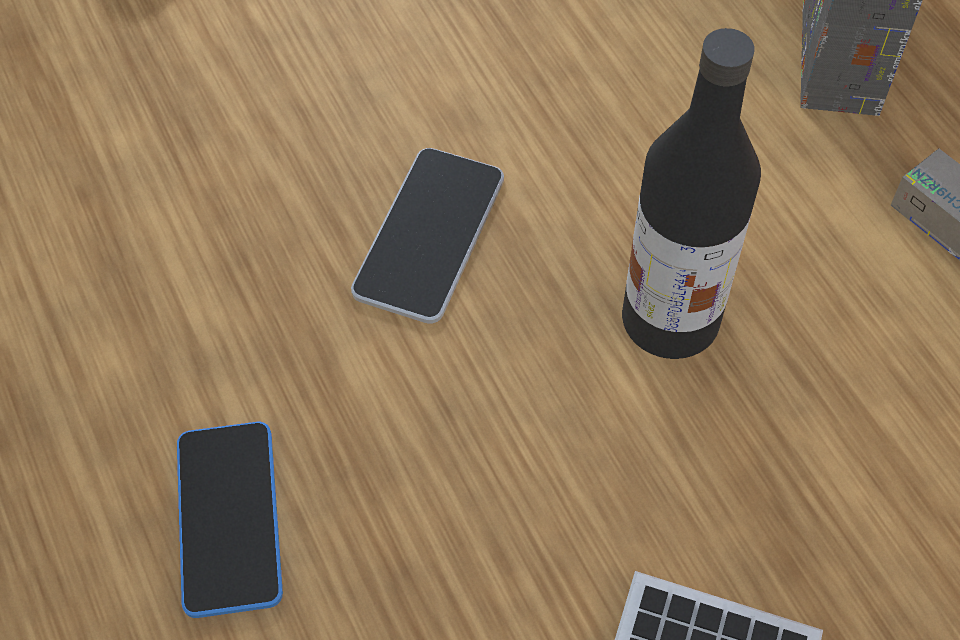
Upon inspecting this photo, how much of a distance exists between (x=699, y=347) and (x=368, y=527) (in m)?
0.28

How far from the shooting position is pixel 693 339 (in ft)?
3.30

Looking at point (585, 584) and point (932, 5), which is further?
point (932, 5)

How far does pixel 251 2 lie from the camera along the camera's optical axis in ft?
4.02

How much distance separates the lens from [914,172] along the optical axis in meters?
1.07

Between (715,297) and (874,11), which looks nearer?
(715,297)

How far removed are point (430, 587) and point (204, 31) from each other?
0.56m

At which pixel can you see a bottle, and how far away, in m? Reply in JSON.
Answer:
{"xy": [694, 210], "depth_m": 0.869}

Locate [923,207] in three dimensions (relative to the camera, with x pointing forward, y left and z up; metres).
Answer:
(1.069, -0.349, 0.089)

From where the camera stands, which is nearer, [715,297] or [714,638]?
[714,638]

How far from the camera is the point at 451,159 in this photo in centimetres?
111.9

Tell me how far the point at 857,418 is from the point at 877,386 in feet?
0.11

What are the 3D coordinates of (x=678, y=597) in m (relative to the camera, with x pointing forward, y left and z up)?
(0.913, -0.134, -0.187)

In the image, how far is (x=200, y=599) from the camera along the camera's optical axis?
0.93 metres

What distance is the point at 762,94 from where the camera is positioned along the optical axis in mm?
1163

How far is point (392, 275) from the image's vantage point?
1.06 m

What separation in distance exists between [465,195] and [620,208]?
0.13 meters

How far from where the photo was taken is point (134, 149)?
1.14 meters
